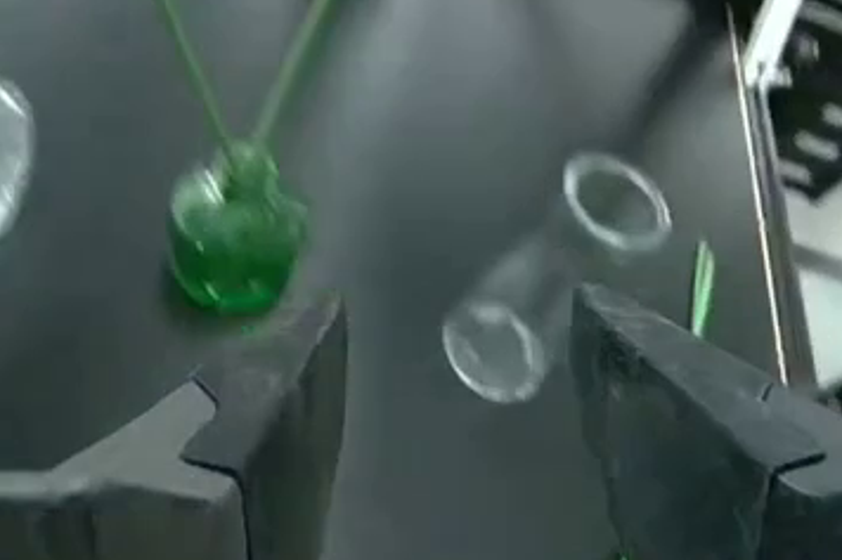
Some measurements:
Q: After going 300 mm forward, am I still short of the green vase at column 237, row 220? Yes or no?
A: No.
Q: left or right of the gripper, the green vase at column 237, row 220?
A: left
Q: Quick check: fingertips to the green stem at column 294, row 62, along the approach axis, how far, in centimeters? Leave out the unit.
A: 41.2
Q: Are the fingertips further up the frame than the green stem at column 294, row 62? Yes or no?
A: No.
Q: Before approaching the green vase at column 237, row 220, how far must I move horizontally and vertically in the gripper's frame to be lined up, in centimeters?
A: 8.7 to the left; 8.3 down
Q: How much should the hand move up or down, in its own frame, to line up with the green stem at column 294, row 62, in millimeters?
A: 38 down
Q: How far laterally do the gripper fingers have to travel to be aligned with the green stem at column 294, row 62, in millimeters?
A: 80 to the left
